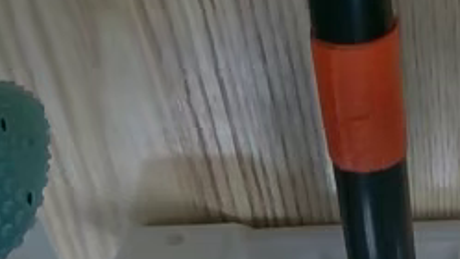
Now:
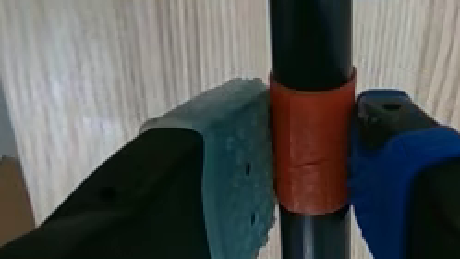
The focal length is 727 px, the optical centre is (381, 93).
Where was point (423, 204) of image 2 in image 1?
on the gripper
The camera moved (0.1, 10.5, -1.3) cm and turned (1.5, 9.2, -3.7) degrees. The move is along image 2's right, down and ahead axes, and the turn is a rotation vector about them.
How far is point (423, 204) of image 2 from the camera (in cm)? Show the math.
Match in image 1: it moves with the camera, so can't triangulate
Depth by eye: about 9.4 cm
